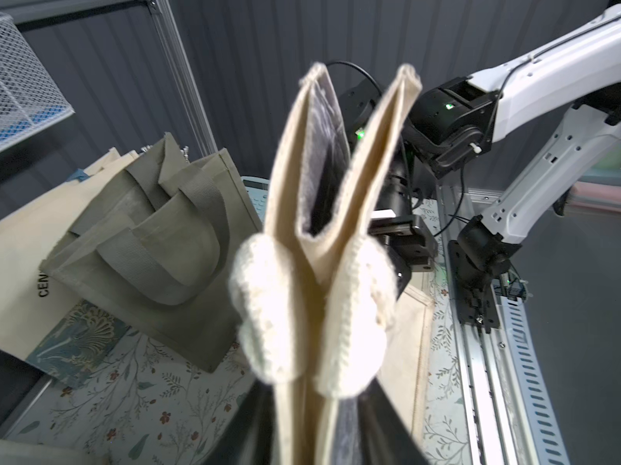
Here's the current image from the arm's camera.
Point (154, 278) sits 13.8 inches from the camera.
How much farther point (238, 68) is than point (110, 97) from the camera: 4.9 inches.
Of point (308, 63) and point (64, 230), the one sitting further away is point (308, 63).
